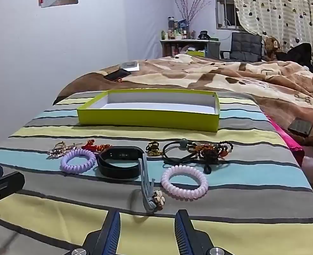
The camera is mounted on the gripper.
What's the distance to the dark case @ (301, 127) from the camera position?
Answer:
52.5 cm
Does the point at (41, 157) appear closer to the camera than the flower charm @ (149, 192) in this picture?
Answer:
No
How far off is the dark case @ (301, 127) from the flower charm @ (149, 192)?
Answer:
59.3 cm
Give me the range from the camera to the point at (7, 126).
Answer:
126.8 cm
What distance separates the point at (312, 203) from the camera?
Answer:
16.6 cm
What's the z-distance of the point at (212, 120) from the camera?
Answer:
32.1 cm
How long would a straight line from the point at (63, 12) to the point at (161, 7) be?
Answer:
155.3 cm
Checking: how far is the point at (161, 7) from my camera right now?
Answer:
251.7 cm
